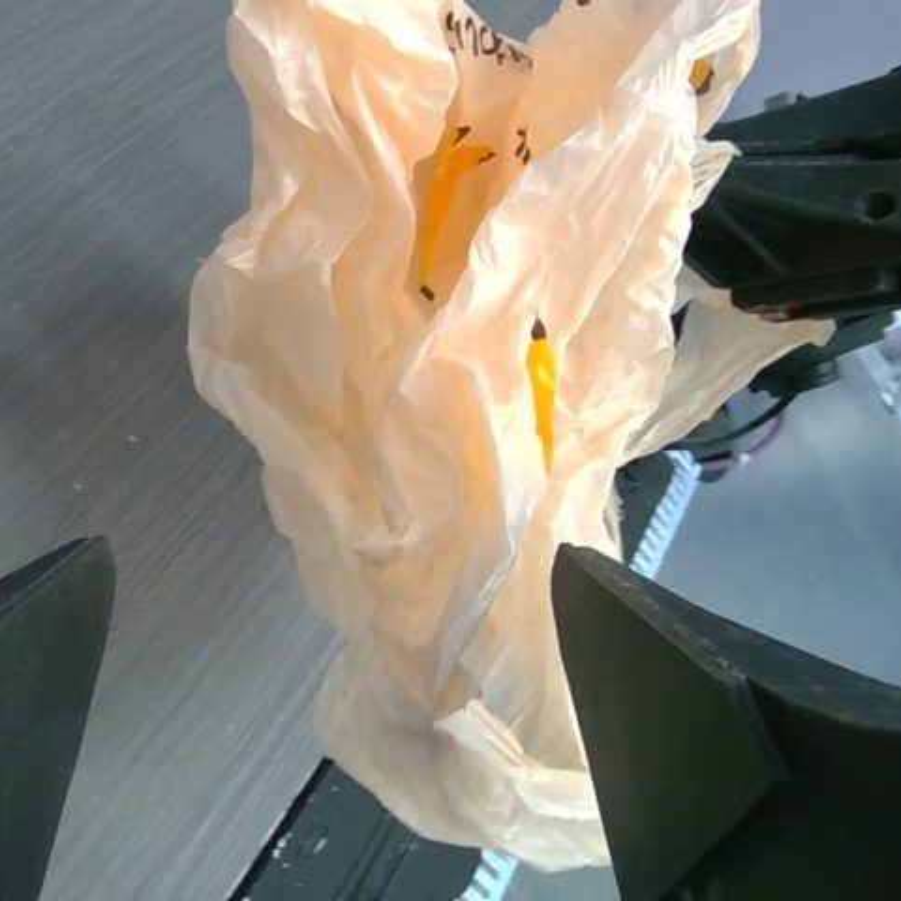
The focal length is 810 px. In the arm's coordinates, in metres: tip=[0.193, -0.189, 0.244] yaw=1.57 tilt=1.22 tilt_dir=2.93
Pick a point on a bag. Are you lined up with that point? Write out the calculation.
Bag: pixel (430, 432)
Spot straight below the gripper: (58, 635)
Offset right in the image: about 0.015 m
Offset up in the image: about 0.022 m
Image right, in the arm's axes = (cos(yaw), sin(yaw)) = (cos(1.57), sin(1.57)) = (0.001, 1.000)
Image up, in the arm's axes = (-sin(yaw), cos(yaw)) = (-1.000, 0.001)
Move = offset right * image right + offset up * image up = 0.015 * (0.001, 1.000) + 0.022 * (-1.000, 0.001) = (-0.022, 0.015) m
Goal = tip + move = (0.193, -0.189) + (-0.022, 0.015) = (0.171, -0.174) m
Length of the move = sqrt((-0.022)^2 + 0.015^2) = 0.027 m
Lined up (within 0.02 m)? 0.027 >= 0.02, so no
